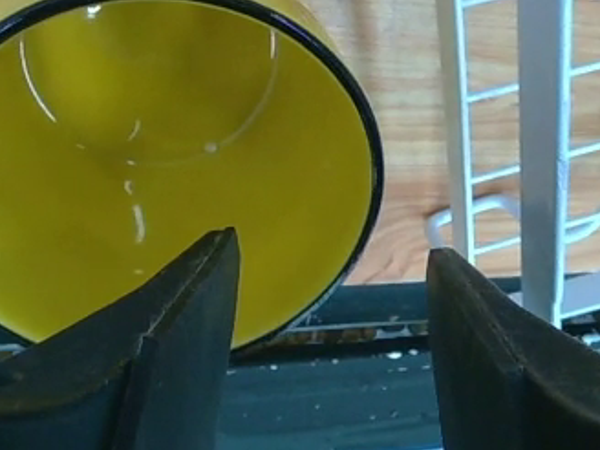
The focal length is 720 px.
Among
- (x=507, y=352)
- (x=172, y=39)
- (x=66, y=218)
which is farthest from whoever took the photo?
(x=172, y=39)

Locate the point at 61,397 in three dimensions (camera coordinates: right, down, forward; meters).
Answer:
(-0.022, 0.016, 0.069)

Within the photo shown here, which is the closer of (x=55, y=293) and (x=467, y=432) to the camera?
(x=467, y=432)

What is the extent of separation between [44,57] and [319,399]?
0.599 ft

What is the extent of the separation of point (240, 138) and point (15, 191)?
0.228ft

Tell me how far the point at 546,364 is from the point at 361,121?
6.6cm

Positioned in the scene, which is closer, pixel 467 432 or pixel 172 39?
pixel 467 432

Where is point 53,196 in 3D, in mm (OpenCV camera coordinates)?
(-62, -7, 184)

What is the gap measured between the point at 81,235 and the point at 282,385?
0.15 metres

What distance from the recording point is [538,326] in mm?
99

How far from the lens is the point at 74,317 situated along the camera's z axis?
0.524ft

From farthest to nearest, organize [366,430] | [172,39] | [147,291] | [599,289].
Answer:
[366,430] → [599,289] → [172,39] → [147,291]

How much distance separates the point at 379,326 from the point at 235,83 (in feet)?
0.43

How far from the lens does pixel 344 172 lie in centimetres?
15.8

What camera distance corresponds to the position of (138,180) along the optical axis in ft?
0.69

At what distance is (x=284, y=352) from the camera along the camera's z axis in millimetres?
298

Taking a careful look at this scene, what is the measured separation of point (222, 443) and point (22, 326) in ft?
0.59

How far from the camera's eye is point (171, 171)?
0.706 feet

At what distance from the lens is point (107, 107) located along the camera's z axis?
0.689 ft

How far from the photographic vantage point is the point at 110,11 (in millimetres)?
197

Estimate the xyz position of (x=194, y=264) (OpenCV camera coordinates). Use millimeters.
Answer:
(-18, 7, 128)

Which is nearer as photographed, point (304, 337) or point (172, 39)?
point (172, 39)

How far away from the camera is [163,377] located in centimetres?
9.4
